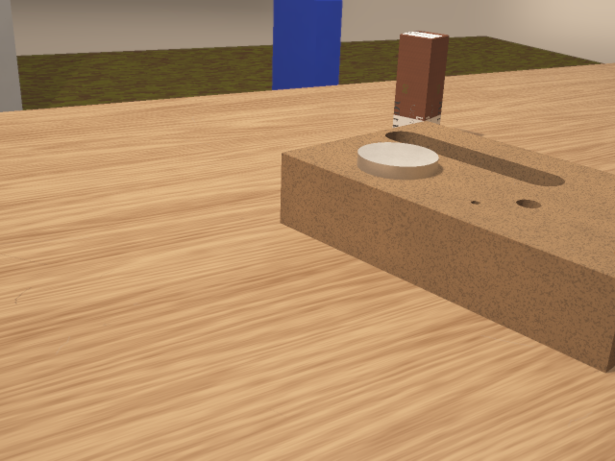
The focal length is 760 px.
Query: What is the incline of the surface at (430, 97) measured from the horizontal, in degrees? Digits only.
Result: 90
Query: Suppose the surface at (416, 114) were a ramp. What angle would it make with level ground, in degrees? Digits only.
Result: 90
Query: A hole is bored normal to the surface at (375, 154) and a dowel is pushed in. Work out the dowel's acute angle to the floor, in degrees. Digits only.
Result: 90
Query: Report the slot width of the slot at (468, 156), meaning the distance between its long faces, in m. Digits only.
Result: 0.026
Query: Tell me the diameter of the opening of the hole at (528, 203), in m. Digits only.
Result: 0.013
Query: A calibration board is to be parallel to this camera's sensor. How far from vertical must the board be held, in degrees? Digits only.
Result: 23
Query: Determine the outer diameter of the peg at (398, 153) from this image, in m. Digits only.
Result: 0.047
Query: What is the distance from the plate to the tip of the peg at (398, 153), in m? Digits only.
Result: 0.008
